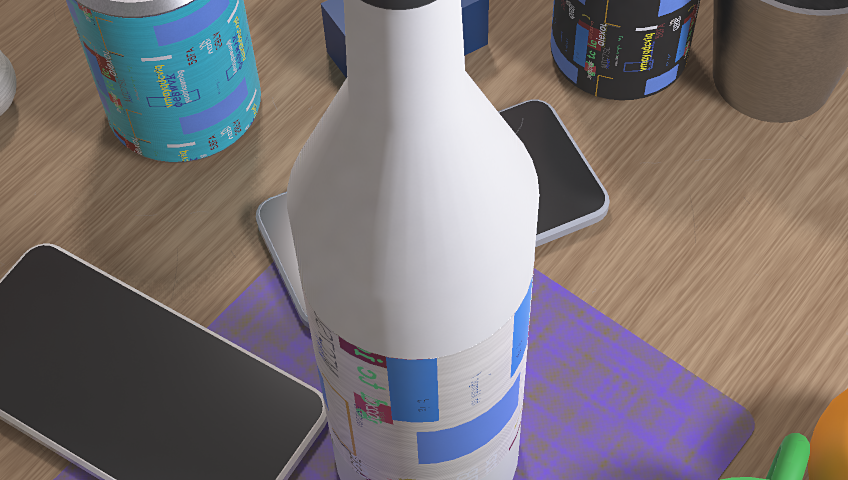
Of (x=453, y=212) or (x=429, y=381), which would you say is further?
(x=429, y=381)

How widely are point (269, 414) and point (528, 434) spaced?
10.7 cm

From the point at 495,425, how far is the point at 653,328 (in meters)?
0.14

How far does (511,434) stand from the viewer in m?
0.53

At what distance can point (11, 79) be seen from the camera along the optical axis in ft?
2.17

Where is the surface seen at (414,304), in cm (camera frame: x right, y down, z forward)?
(-0.3, 1.9, 40.5)

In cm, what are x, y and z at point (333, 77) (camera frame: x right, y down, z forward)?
(-4.4, -7.9, 68.7)

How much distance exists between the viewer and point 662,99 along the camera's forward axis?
0.68 metres

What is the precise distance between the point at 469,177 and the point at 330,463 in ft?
0.74

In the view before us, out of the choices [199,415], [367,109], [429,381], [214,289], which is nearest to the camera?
[367,109]

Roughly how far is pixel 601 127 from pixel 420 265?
290mm

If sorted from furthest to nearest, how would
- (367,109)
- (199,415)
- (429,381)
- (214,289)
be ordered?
(214,289) > (199,415) > (429,381) > (367,109)

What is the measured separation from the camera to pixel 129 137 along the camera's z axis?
0.65 m

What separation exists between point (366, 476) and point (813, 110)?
0.944 ft

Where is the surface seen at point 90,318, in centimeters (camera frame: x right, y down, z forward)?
(-14.4, 3.4, 60.8)

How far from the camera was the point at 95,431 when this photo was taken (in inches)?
22.80

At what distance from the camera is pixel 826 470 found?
523 mm

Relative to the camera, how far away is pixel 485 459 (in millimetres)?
517

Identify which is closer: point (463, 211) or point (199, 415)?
point (463, 211)

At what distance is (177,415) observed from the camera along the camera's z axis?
22.92 inches

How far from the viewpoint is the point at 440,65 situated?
1.166ft

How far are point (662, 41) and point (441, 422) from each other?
244mm
